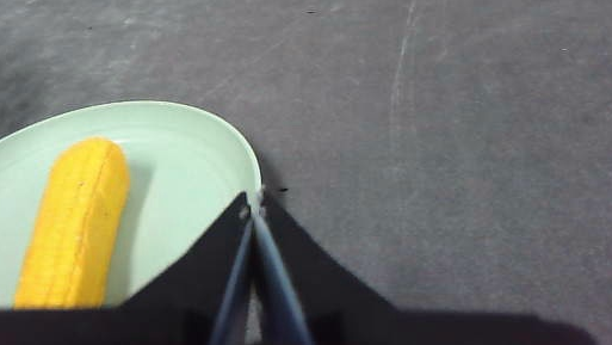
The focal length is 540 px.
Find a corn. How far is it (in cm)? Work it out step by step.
Pixel: (79, 223)
Edges: (36, 217), (115, 234)
Apparent size = √((115 - 36)² + (234 - 217)²) = 81 px
True size ≈ 4.0 cm
Depth = focal length × true size / apparent size = 540 × 4.0 / 81 = 26.7 cm
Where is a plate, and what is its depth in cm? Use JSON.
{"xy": [185, 162], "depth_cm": 33.5}
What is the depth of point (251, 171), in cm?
29.7
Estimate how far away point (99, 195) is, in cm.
27.9
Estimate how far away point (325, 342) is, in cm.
6.5
